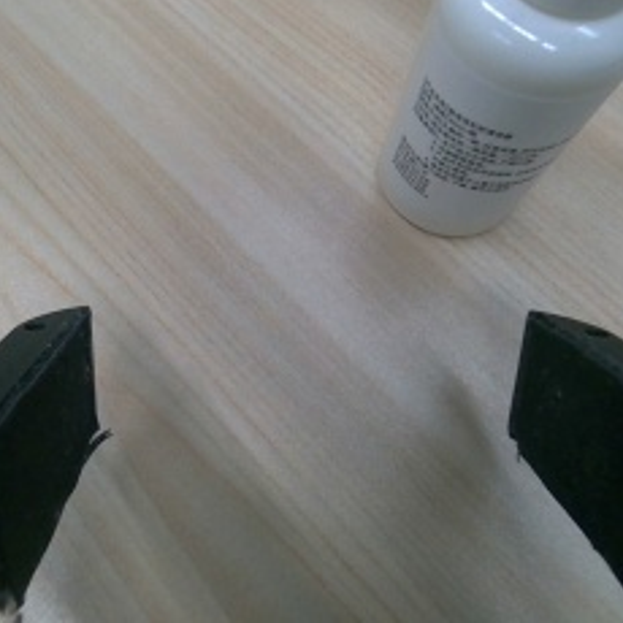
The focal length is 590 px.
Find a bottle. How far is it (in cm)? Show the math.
Pixel: (510, 96)
Edge pixels: (414, 60), (586, 118)
Span in pixels = sqrt((586 - 414)^2 + (118 - 60)^2) = 182 px
True span: about 2.7 cm
Distance from the camera = focal length * true span / span in pixels = 590 * 2.7 / 182 = 8.8 cm
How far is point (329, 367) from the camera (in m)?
0.115
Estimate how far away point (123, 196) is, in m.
0.128
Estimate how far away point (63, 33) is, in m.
0.143
